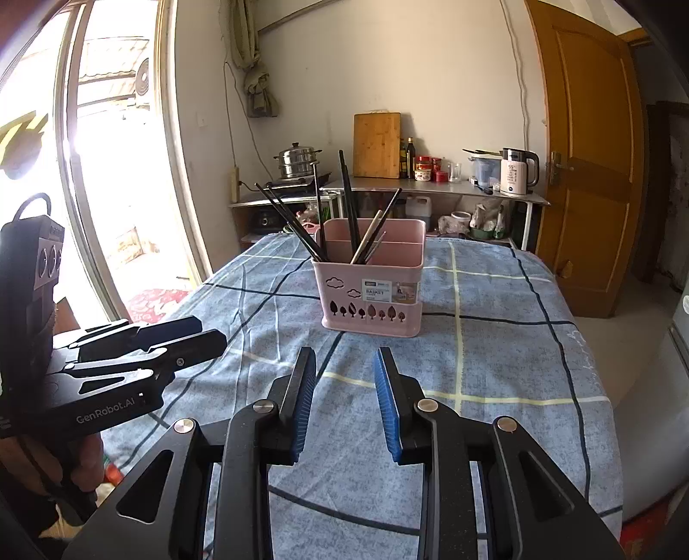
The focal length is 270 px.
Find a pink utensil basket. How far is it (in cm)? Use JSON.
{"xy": [374, 298], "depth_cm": 35.4}
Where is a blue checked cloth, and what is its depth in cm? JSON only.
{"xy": [498, 345], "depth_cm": 31.9}
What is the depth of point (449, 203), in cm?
158.0
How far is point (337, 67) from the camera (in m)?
1.332
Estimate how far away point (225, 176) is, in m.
1.476
